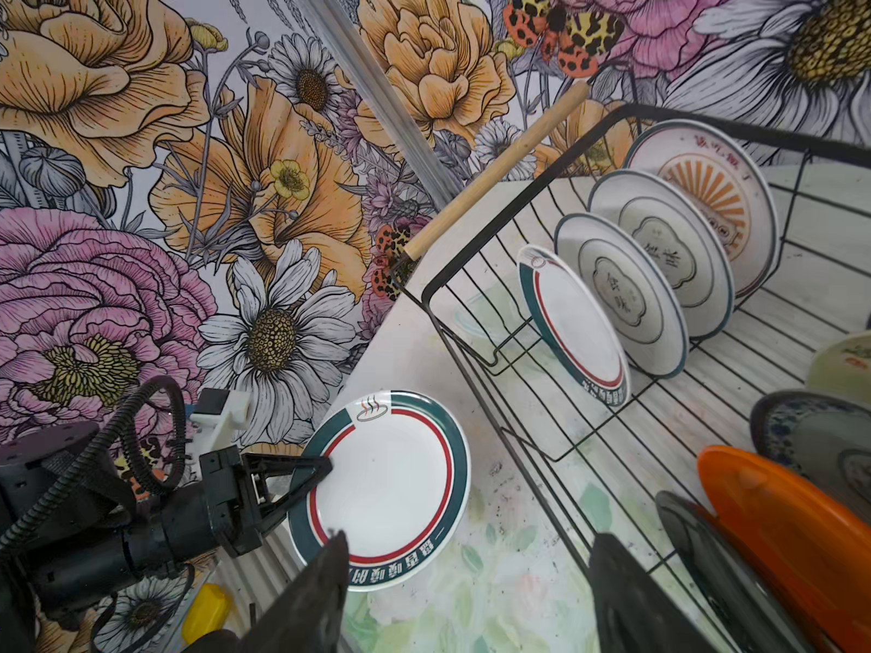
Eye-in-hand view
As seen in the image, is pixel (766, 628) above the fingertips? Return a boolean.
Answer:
False.
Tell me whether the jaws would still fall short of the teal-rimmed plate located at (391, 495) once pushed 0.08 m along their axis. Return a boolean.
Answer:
true
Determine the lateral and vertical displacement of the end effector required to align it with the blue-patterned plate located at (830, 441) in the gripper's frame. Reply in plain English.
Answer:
Aligning the claw with the blue-patterned plate located at (830, 441) in the end effector's frame takes 0.237 m to the right and 0.070 m down.
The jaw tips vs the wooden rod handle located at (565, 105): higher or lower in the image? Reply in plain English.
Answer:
In the image, the jaw tips appear lower than the wooden rod handle located at (565, 105).
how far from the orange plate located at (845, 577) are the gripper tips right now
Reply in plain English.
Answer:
The distance from the fingertips to the orange plate located at (845, 577) is 0.253 m.
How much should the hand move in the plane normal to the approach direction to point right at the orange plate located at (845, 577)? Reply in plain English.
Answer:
The alignment correction needed for the orange plate located at (845, 577) in the tool frame is 0.215 m to the right and 0.115 m down.
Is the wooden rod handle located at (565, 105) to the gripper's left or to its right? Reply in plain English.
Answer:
The wooden rod handle lies to the gripper's right.
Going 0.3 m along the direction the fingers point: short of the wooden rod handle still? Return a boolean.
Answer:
true
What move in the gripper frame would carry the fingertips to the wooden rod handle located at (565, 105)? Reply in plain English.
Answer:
The TCP reaches the wooden rod handle located at (565, 105) after a tool-frame translation of 0.105 m to the right, 0.126 m up and 0.384 m forward.
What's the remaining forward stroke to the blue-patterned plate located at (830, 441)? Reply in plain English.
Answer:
In the pointing direction, the distance still to close between the jaws and the blue-patterned plate located at (830, 441) is 0.122 m.
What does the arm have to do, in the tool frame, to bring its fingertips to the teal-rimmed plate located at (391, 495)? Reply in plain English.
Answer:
Measured from the fingertips in the end effector's frame, the teal-rimmed plate located at (391, 495) lies 0.076 m to the left, 0.205 m down and 0.206 m forward.
